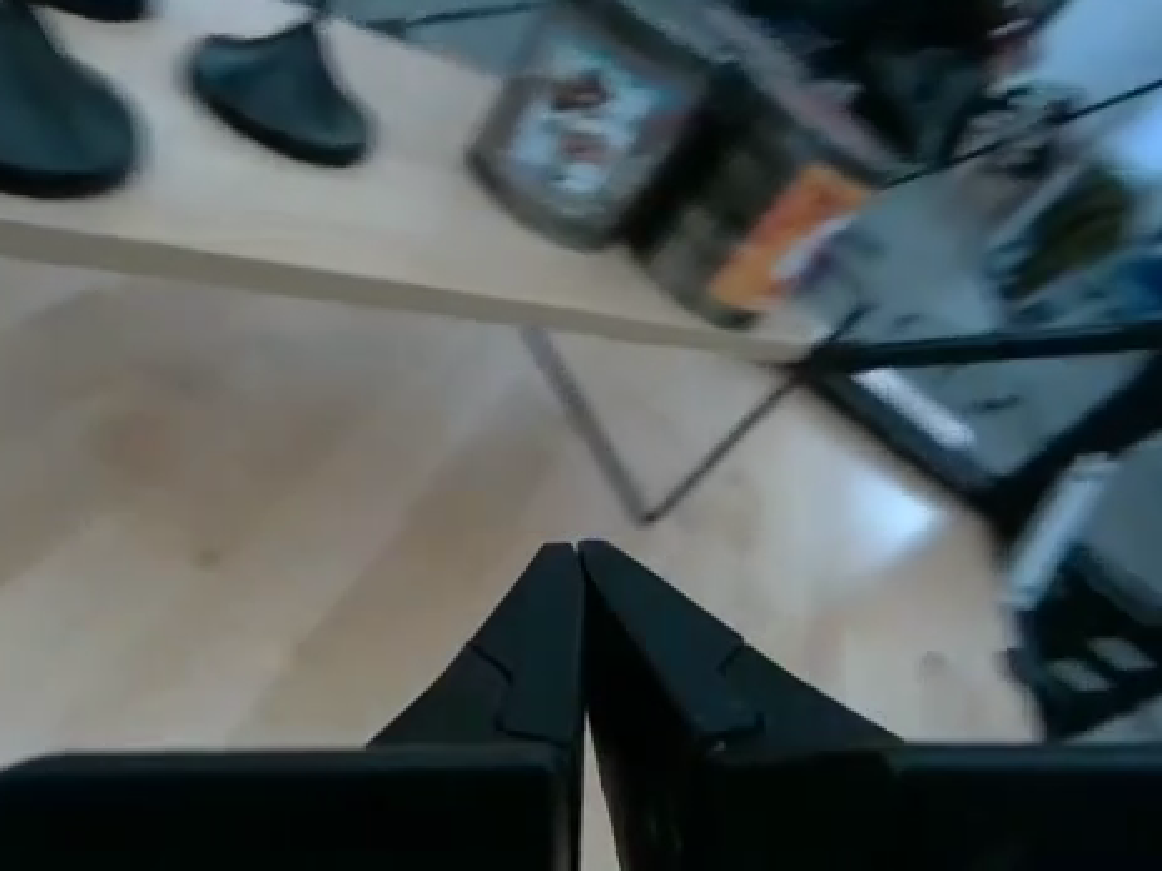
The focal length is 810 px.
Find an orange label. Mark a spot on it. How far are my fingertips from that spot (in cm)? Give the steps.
Where the fingertips would meet: pixel (567, 571), depth ≈ 11.0 cm
Orange label: pixel (822, 198), depth ≈ 30.1 cm
Forward = object depth − fingertip depth = 30.1 − 11.0 = 19.1 cm
Right of the fingertips ≈ 11.3 cm
Down from the fingertips ≈ -10.5 cm
Distance = √(forward² + right² + down²) = √(19.1² + 11.3² + (-10.5)²) = 24.6 cm
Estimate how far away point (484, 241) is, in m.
0.296
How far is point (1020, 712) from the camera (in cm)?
54.3
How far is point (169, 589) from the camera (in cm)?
30.3
